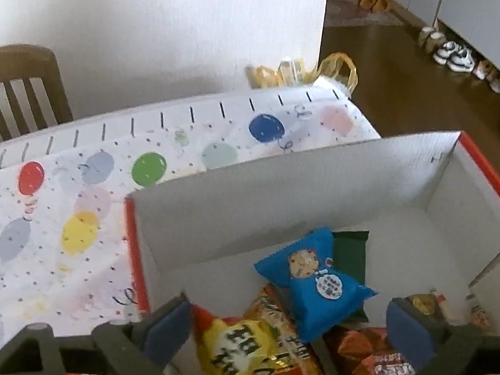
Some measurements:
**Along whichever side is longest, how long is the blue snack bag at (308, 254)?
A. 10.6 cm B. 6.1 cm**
B

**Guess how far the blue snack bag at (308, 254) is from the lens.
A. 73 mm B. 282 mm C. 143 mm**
B

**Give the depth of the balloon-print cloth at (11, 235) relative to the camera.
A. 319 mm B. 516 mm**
A

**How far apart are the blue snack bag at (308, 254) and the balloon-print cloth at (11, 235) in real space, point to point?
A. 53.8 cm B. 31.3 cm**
B

